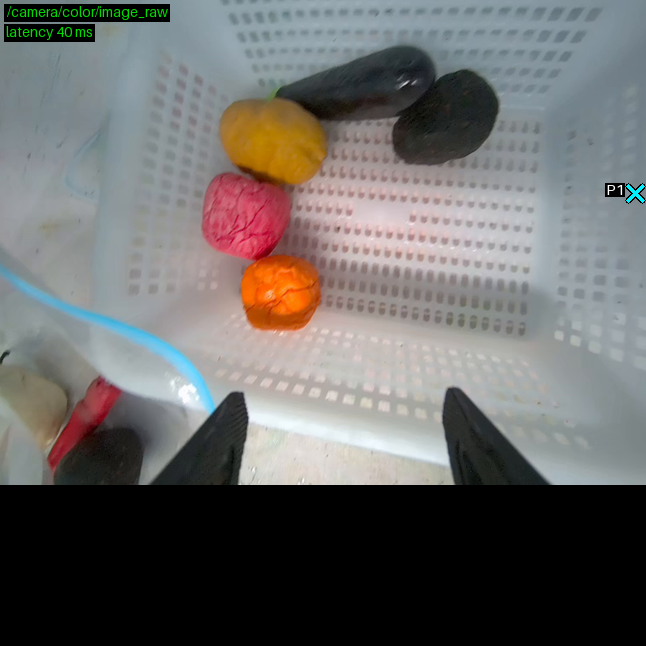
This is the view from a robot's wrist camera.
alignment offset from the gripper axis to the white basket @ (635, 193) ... 18.4 cm to the right, 3.1 cm up
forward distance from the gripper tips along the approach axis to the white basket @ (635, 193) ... 10.9 cm
